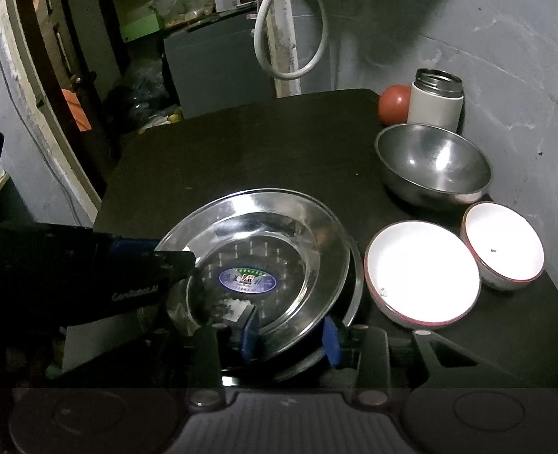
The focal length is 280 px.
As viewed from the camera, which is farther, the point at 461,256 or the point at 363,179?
the point at 363,179

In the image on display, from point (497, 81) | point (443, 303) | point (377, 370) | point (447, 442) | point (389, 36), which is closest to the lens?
point (447, 442)

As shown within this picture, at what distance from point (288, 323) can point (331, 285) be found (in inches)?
1.25

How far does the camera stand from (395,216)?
0.26 m

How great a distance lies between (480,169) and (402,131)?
0.313 feet

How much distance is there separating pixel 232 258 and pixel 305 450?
0.558ft

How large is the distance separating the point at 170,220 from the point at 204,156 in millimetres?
122

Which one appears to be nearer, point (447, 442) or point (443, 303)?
point (447, 442)

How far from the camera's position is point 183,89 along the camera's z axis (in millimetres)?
991

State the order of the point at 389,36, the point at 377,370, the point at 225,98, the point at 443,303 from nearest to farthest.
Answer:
the point at 377,370 < the point at 443,303 < the point at 389,36 < the point at 225,98

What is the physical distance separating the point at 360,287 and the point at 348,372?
0.197 feet

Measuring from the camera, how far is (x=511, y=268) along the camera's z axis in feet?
0.62

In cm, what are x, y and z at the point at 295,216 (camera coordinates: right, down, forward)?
(1.2, -0.7, 20.6)

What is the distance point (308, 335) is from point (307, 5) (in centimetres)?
72.3

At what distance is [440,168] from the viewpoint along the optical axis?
26.9 centimetres

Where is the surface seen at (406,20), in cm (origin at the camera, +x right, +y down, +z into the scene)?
(18.4, -31.1, 31.5)

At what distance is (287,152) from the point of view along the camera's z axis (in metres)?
0.36

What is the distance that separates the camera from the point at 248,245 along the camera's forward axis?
0.678 ft

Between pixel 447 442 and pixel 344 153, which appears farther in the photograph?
pixel 344 153

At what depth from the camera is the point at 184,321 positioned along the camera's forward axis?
0.18 meters

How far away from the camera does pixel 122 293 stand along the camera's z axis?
0.368ft

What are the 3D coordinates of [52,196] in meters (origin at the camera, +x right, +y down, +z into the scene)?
(-0.767, -0.116, 0.743)

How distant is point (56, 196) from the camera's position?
75.0cm
